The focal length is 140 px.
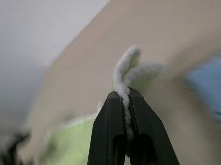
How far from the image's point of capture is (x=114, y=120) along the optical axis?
62mm

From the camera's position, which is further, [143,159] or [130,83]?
[130,83]

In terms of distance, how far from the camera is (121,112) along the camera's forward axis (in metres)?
0.066

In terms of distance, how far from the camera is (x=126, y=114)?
2.72 inches

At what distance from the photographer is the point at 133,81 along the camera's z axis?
3.79 inches

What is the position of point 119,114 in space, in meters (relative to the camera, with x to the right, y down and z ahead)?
(0.005, 0.015, 0.064)

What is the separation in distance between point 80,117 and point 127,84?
0.949 feet

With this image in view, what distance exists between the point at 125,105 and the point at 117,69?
2.9 centimetres

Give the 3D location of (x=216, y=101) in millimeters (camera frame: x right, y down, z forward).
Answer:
(95, 17, 118)

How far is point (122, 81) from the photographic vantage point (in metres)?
0.089

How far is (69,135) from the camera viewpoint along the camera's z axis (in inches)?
13.82

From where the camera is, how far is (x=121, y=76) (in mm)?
88

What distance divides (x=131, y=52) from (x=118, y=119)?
0.055 metres

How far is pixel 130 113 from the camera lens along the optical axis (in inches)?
2.68

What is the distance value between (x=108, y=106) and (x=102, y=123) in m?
0.010
